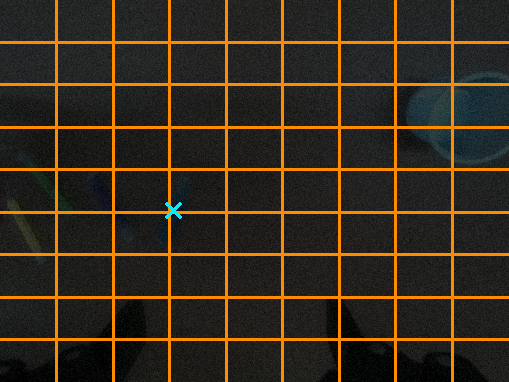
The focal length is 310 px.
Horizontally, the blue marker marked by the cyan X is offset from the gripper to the left.
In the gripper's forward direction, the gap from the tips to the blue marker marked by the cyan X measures 33.8 cm.
